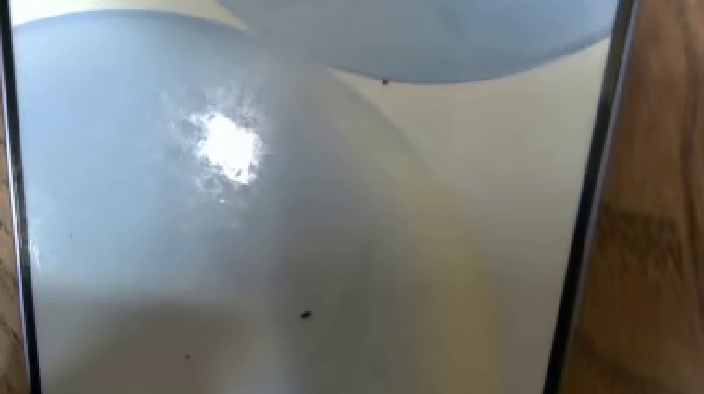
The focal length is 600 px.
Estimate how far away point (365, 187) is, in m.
0.075
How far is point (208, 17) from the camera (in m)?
0.071
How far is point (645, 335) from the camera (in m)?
0.092
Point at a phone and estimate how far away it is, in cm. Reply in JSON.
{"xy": [312, 110], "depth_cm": 7.3}
